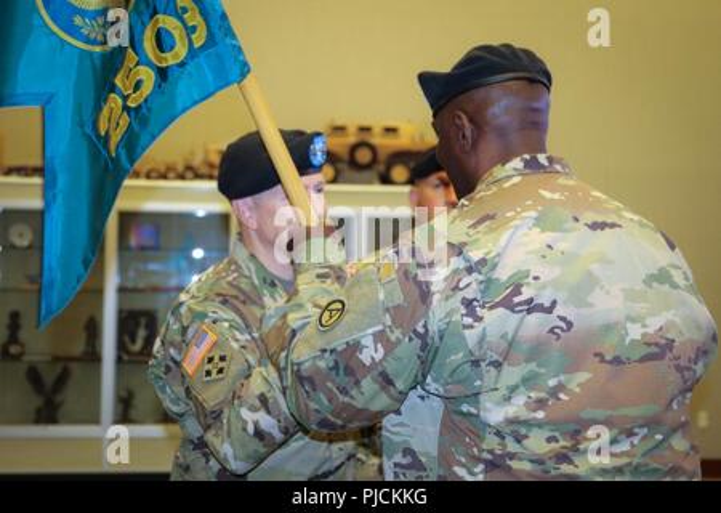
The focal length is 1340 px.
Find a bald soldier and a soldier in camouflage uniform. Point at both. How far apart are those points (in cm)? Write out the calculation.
Bald soldier: pixel (507, 315), depth ≈ 239.9 cm
Soldier in camouflage uniform: pixel (236, 353), depth ≈ 294.6 cm
Difference in the image plane ≈ 54.7 cm
Depth difference = 294.6 - 239.9 = 54.7 cm
Distance = √(difference in the image plane² + depth difference²) = √(54.7² + 54.7²) = 77.4 cm
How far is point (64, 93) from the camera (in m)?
2.90
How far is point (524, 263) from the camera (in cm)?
240.7
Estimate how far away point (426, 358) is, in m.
2.43
